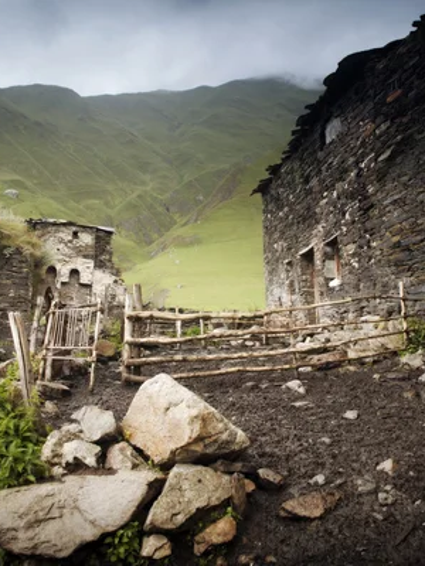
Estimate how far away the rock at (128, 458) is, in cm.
293.1
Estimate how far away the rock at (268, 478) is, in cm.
284.8
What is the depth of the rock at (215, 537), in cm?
234.4
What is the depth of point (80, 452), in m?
2.91
